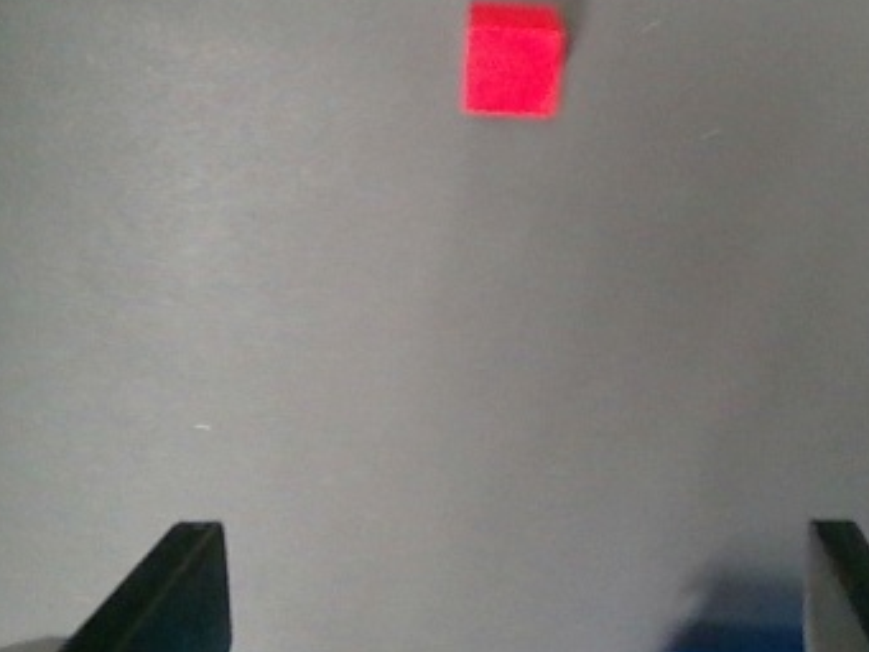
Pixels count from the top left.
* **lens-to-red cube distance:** 37.3 centimeters
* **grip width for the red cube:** 3.6 centimeters
